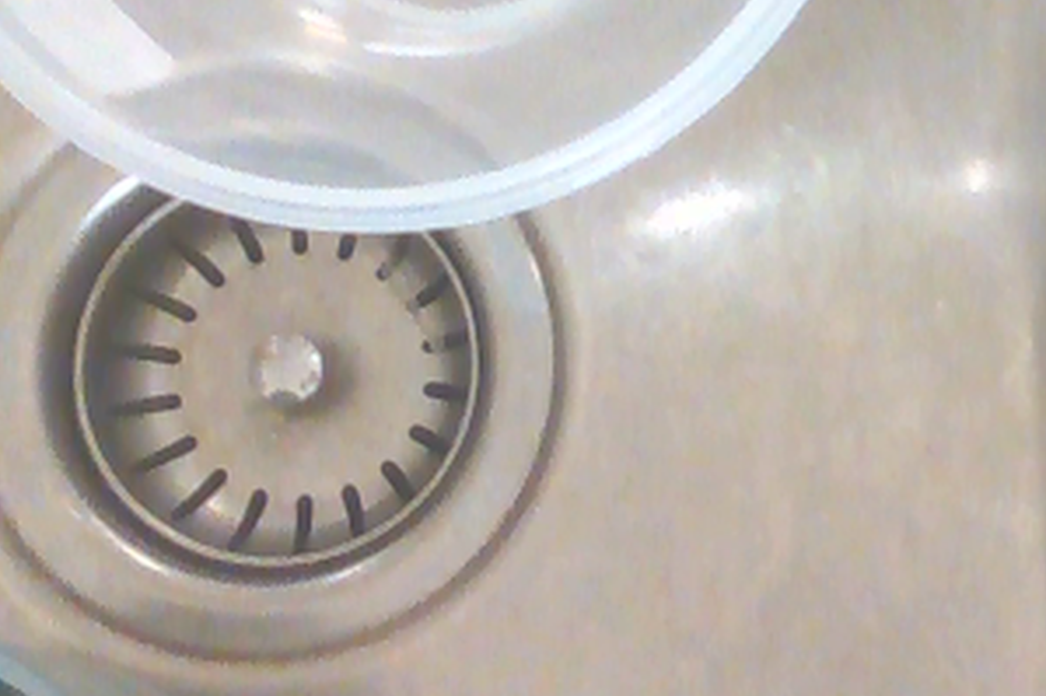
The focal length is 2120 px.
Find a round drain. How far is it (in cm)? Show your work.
Location: (274, 379)
Opposite edges: (76, 372), (475, 422)
Span in pixels = sqrt((475 - 76)**2 + (422 - 372)**2) = 402 px
True span ~ 7.6 cm
Depth = focal length * true span / span in pixels = 2120 * 7.6 / 402 = 40.1 cm
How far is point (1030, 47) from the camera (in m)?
0.388
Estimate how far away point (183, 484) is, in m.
0.399
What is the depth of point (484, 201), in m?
0.313
